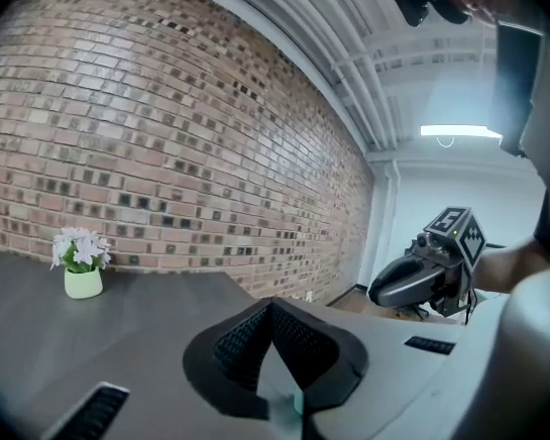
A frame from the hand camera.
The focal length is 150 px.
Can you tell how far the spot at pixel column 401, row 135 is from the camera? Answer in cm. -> 198.1 cm.
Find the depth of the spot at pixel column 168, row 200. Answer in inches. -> 21.8 in.
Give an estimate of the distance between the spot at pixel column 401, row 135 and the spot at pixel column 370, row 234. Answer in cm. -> 193.4 cm.
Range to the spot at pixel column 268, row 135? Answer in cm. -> 85.8 cm.
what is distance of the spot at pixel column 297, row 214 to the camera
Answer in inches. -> 45.1 in.
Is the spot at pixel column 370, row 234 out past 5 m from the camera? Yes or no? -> No.
